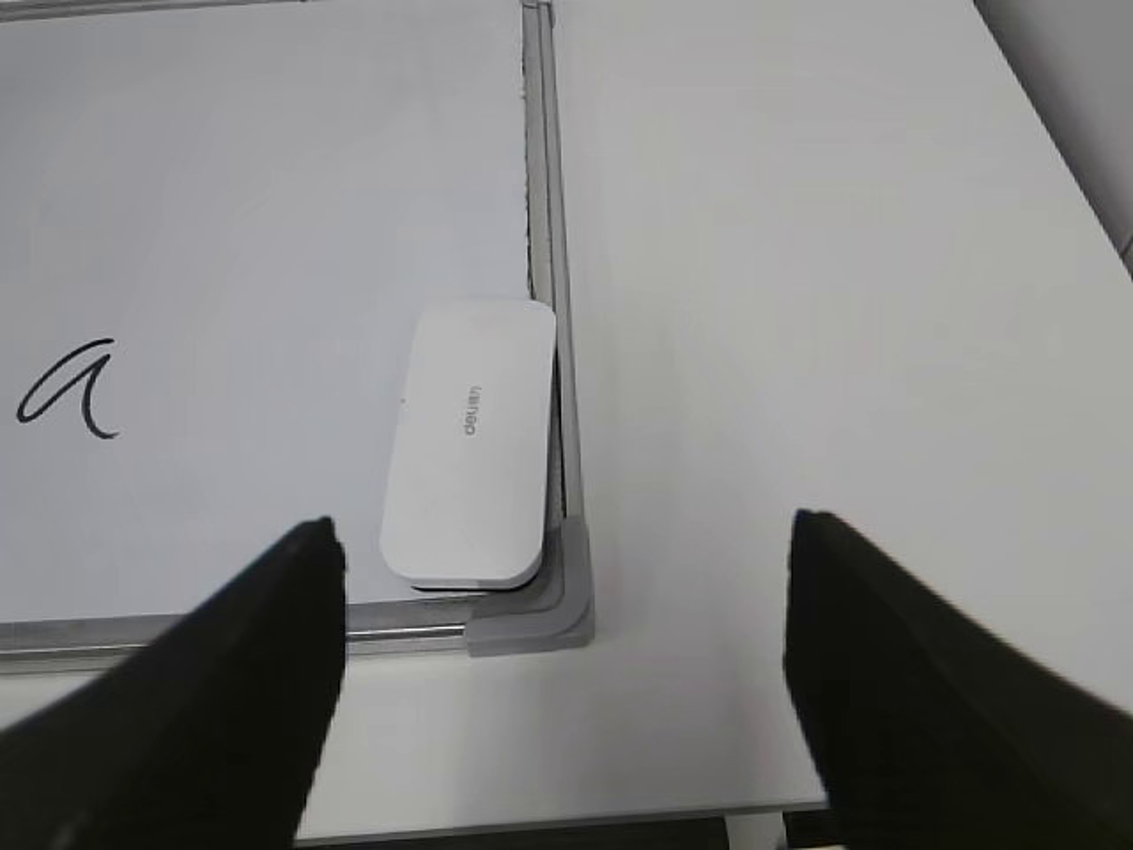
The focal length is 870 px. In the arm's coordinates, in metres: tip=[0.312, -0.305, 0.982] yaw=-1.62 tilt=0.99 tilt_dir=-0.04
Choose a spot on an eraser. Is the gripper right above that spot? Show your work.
Eraser: pixel (470, 443)
Spot straight below the gripper: (564, 799)
Error right in the image ~ -0.035 m
Error up in the image ~ 0.125 m
Image right, in the arm's axes = (cos(yaw), sin(yaw)) = (cos(-1.62), sin(-1.62)) = (-0.049, -0.999)
Image up, in the arm's axes = (-sin(yaw), cos(yaw)) = (0.999, -0.049)
Move = error right * image right + error up * image up = -0.035 * (-0.049, -0.999) + 0.125 * (0.999, -0.049) = (0.127, 0.029) m
Target = tip + move = (0.312, -0.305) + (0.127, 0.029) = (0.439, -0.276) m
Distance to move = sqrt(0.127**2 + 0.029**2) = 0.130 m
Lined up (within 0.02 m)? 0.130 >= 0.02, so no
